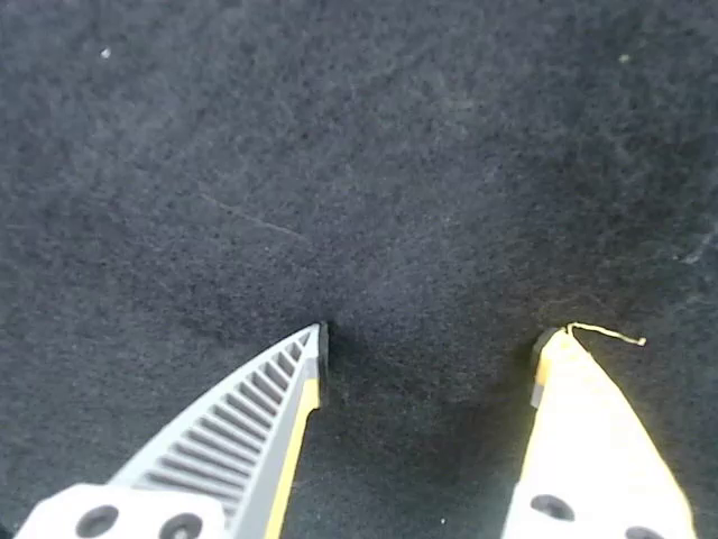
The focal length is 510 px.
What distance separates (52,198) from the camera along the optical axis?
146 millimetres

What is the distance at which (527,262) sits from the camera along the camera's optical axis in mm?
128

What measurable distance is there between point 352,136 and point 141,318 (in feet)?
0.274

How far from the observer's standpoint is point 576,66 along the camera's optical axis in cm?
11.1

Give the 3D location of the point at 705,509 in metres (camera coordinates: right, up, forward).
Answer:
(0.100, -0.069, 0.142)

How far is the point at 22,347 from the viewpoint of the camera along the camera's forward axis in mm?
160

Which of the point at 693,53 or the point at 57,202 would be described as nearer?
the point at 693,53

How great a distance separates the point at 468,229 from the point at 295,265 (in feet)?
0.155

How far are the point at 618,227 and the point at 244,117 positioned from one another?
3.74 inches

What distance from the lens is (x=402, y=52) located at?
115 mm

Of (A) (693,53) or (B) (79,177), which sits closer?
(A) (693,53)

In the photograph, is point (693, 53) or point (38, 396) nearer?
point (693, 53)

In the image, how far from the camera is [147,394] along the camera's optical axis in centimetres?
16.4

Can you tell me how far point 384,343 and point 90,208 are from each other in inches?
3.58

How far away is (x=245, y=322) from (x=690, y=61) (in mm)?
125

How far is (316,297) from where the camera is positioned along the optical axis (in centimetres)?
14.1

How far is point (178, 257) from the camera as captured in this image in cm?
14.6

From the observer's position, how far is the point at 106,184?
141 mm

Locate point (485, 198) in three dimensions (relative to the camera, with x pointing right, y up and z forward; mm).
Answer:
(33, 15, 121)

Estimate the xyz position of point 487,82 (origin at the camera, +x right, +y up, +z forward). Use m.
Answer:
(0.031, 0.040, 0.113)
